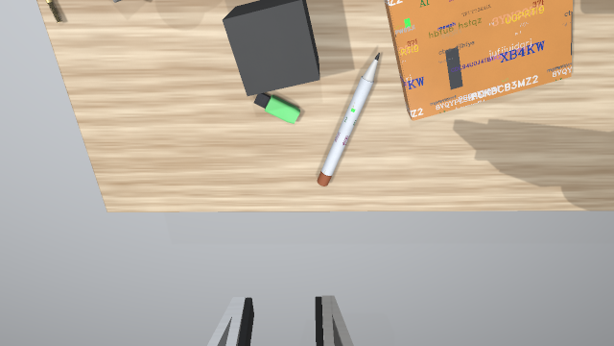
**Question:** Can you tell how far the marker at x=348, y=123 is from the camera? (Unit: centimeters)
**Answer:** ~38.1 cm.

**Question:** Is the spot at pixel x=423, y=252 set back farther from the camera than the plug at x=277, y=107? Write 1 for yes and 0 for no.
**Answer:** 1

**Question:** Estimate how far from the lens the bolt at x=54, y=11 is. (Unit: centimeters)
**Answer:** ~33.8 cm.

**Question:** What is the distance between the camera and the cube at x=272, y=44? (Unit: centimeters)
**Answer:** ~29.8 cm.

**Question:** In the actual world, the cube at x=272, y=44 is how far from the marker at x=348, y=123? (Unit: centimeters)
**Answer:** ~11.6 cm.

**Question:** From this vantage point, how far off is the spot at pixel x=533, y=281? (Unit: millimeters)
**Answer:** ~1530 mm.

